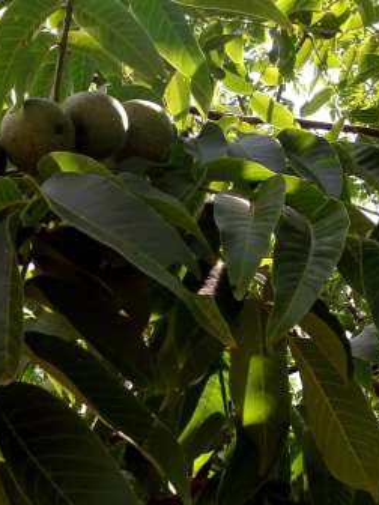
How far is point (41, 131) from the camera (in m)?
1.13
